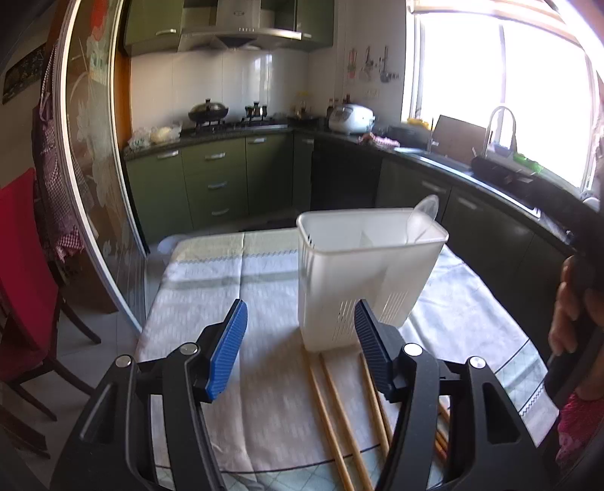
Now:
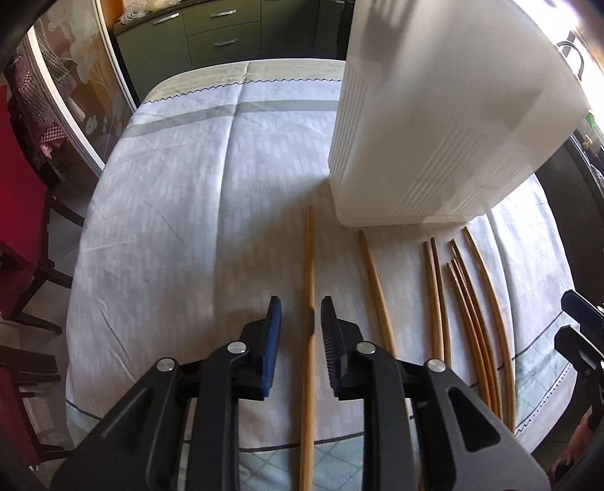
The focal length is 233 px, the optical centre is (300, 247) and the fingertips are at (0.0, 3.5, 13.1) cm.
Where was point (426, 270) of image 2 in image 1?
[362, 368]
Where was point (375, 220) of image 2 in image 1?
[325, 347]
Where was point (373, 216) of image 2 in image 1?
[323, 345]
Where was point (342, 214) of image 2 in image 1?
[307, 346]
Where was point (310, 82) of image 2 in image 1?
[286, 255]
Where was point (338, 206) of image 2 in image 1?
[304, 342]
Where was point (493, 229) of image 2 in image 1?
[416, 329]
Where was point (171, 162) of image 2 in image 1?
[204, 315]
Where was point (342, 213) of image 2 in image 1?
[307, 345]
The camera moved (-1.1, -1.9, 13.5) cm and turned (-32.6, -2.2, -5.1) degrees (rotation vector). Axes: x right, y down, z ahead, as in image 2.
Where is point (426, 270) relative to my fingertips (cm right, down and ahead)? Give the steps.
Match in image 1: (362, 368)
Lens distortion: too large to triangulate
Depth ≈ 14.6 cm
Right of the camera ≈ 8.9 cm
Down from the camera ≈ 1.6 cm
Offset = (right, down, depth) - fingertips = (8.9, 1.6, 14.6) - (0.0, 3.5, 13.1) = (8.9, -1.9, 1.5) cm
Between the fingers? no
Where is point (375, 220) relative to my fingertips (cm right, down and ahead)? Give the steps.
Match in image 1: (325, 347)
Lens distortion: small
Without the rotation = (325, 347) rotated by (32.6, 2.2, 5.1) degrees = (330, 211)
Parallax in x = 330 - 375 = -45 px
Pixels from centre = 330 - 300 = 30 px
Depth = (focal length × move right - pixels from centre × move ahead) / parallax = (233 × (-1.1) - 30 × 13.5) / (-45) = (-256.3 - 405) / (-45) = -661.3 / (-45) = 14.7 cm
Right of the camera ≈ 4.9 cm
Down from the camera ≈ -1.8 cm
Offset = (right, down, depth) - fingertips = (4.9, -1.8, 14.7) - (0.0, 3.5, 13.1) = (4.9, -5.3, 1.6) cm
Between the fingers? no
